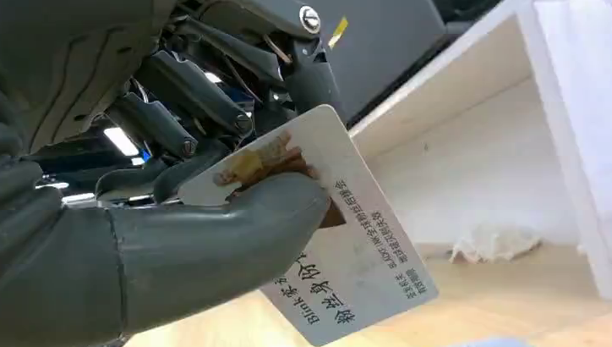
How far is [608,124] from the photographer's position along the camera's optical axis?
0.26 meters

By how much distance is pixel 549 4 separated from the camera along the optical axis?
0.896ft

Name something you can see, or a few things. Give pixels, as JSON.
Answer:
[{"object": "card", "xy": [348, 250]}]

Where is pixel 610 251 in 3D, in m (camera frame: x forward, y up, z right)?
(0.246, -0.053, 0.207)

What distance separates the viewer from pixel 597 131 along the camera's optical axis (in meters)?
0.26

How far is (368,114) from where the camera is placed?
0.56 metres

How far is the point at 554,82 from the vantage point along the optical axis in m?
0.26

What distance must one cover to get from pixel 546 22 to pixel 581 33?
0.03 m

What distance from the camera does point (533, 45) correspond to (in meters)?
0.27

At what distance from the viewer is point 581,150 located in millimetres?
255

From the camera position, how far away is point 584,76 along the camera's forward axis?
26.7 centimetres

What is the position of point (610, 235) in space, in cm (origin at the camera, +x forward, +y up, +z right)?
(24.7, -4.3, 20.8)
